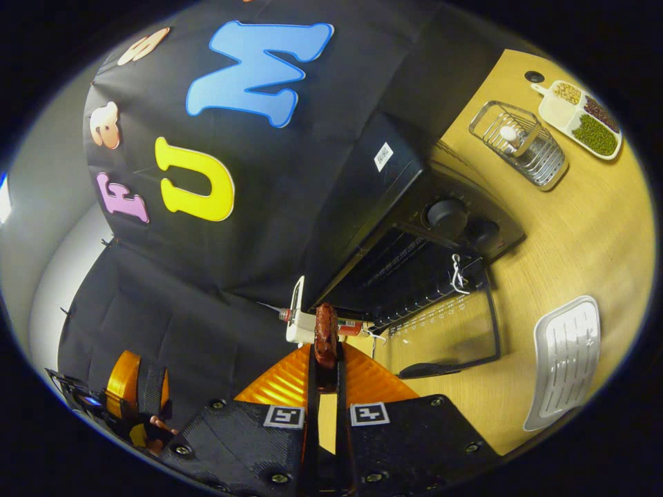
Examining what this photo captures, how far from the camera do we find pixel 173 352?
96.6 cm

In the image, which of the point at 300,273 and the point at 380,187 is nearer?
the point at 380,187

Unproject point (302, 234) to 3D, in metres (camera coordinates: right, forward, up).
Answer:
(-0.090, 0.677, 0.050)

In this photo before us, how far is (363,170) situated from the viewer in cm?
28.4

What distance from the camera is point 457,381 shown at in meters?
0.23

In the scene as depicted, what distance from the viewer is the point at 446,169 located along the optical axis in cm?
15.9

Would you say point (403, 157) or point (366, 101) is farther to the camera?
point (366, 101)

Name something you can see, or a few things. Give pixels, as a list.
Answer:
- table (569, 235)
- oven (431, 235)

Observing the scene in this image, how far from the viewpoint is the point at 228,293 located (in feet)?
3.30

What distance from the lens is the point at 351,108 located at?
36.8cm

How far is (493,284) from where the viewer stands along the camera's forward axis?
0.23 metres

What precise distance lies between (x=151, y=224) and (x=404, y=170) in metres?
0.92

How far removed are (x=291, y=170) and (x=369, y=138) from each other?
0.855 ft

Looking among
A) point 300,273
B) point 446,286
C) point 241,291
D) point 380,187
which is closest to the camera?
point 380,187

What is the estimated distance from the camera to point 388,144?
223mm

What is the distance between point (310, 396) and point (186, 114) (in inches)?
25.43

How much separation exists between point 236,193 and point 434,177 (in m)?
0.55

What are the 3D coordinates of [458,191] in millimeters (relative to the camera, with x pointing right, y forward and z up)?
(109, 162, 56)
